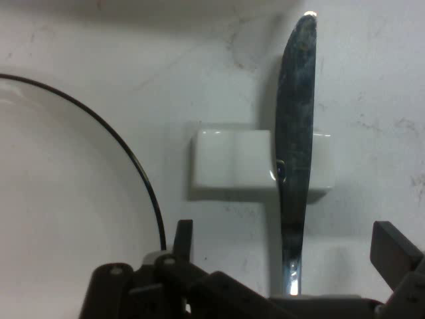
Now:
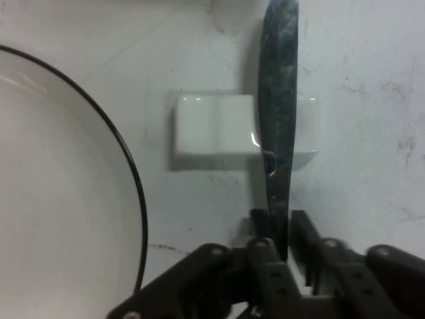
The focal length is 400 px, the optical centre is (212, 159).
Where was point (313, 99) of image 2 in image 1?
[328, 135]
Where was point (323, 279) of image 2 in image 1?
out of view
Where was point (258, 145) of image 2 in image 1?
[274, 179]
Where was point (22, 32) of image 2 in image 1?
[50, 63]
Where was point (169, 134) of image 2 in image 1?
[188, 165]
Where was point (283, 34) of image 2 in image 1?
[301, 73]
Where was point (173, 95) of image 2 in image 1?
[192, 127]
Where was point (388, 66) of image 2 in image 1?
[402, 104]
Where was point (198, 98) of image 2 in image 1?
[217, 132]
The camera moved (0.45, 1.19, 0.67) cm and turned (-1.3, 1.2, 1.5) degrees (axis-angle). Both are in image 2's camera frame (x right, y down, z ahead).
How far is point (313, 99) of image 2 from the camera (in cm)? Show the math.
In image 1: (328, 135)
Lens distortion: small
Corrected for the turn = (328, 135) rotated by (1.3, -1.2, -1.5) degrees = (318, 123)
Shift in y = 123 - 99 = 24 px
Pixels from centre = 123 - 159 = -36 px
Depth = (focal length * move down - pixels from centre * move ahead) / shift = (400 * 1.19 - (-36) * 0.67) / 24 = (476 - (-24.12)) / 24 = 500.12 / 24 = 20.8 cm
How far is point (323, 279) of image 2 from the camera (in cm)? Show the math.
In image 1: out of view, so can't triangulate
Depth: about 12.5 cm
